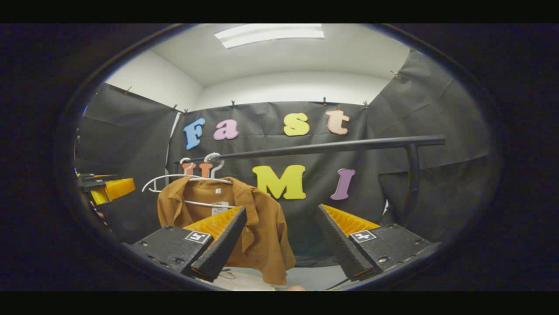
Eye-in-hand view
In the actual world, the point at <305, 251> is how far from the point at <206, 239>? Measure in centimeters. 116.6 centimeters
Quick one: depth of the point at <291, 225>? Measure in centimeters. 101.6 centimeters
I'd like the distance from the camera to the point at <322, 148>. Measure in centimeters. 19.3 centimeters
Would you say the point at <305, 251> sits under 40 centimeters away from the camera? No
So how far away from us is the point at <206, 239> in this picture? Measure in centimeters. 7.5 centimeters
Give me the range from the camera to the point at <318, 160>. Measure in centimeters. 105.6 centimeters
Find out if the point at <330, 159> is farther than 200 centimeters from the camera No
